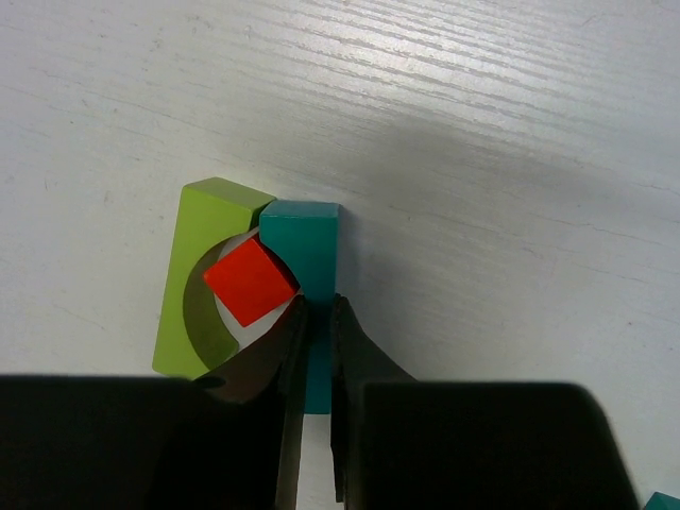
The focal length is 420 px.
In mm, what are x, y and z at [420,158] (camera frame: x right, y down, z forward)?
(28, -35, 143)

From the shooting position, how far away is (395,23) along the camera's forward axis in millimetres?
132

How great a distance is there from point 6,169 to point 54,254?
0.128 ft

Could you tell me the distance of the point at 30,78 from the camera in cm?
15.7

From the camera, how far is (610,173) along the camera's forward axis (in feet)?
0.443

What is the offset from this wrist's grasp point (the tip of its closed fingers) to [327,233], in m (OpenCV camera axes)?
(0.002, -0.026, -0.015)

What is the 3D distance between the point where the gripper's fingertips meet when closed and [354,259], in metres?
0.023

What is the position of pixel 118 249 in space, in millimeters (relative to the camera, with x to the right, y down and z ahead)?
(-93, -5, 174)

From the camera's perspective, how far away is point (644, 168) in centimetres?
13.3

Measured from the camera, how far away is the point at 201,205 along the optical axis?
0.445 ft

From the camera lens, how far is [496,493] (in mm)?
29

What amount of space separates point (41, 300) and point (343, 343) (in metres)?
0.164

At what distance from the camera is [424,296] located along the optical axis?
0.158 meters

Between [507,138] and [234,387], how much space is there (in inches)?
4.59

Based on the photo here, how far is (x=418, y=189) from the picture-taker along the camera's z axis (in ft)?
0.481

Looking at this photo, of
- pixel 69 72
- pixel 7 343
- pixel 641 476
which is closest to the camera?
pixel 641 476

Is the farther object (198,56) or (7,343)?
(7,343)

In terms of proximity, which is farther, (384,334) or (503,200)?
(384,334)

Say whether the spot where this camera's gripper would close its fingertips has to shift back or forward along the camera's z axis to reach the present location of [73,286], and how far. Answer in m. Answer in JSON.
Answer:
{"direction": "forward", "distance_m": 0.034}

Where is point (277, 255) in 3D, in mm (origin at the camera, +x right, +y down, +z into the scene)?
(-21, -2, 139)

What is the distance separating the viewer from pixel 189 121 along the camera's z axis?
15.3 centimetres

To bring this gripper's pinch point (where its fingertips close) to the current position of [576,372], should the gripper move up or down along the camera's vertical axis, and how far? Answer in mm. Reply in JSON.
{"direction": "down", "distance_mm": 26}

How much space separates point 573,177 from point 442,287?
0.057m

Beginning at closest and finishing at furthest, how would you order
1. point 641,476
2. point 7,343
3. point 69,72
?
point 641,476, point 69,72, point 7,343

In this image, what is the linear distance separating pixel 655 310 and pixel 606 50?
0.090 m

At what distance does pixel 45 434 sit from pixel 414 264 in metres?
0.134

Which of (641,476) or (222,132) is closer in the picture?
(641,476)
